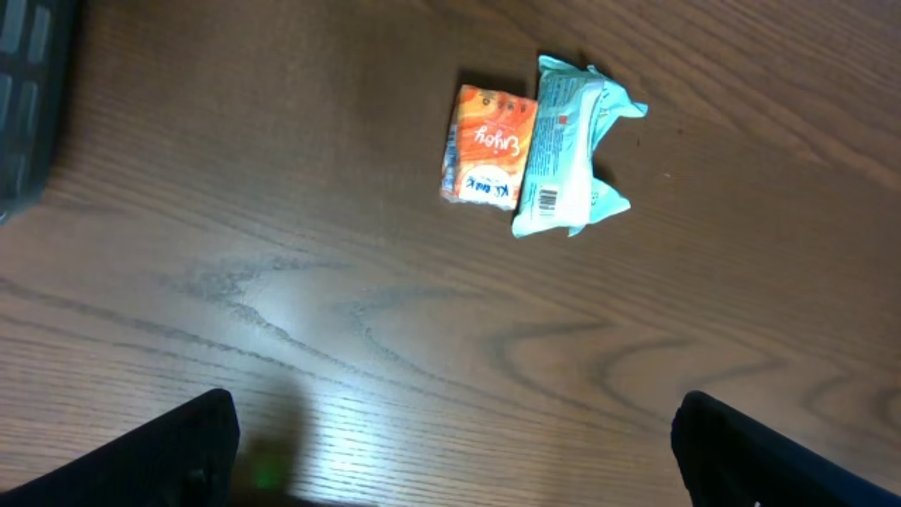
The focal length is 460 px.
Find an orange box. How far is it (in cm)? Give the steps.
Location: (493, 121)
Endpoints: (477, 201), (498, 92)
Apparent size = √((498 - 477)² + (201 - 92)²) = 111 px
Actual size ≈ 7.3 cm
Depth = focal length · actual size / apparent size = 460 · 7.3 / 111 = 30.3 cm
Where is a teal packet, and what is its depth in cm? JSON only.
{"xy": [568, 199], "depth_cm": 31.4}
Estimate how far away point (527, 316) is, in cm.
36.2
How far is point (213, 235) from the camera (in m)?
0.302
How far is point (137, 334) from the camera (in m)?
0.302
